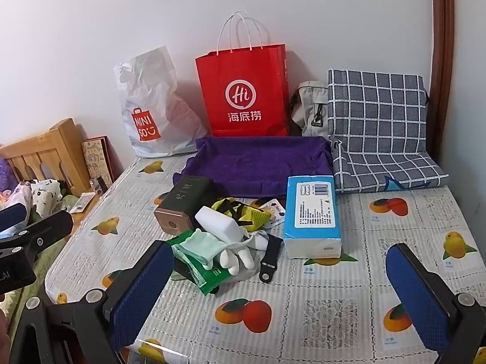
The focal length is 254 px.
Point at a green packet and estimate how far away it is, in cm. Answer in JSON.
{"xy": [212, 274], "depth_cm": 36.0}
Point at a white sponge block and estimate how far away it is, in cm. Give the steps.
Location: (219, 224)
Opposite edges: (197, 211), (244, 240)
Size in pixels = √((244 − 197)² + (240 − 211)²) = 55 px
Physical size ≈ 9.6 cm
Depth = focal length × physical size / size in pixels = 254 × 9.6 / 55 = 44.3 cm
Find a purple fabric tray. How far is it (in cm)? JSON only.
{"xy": [260, 165], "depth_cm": 64.1}
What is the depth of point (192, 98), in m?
0.80
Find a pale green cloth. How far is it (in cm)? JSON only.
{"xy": [200, 246], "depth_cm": 38.6}
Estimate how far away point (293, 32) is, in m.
0.66
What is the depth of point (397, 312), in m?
0.30
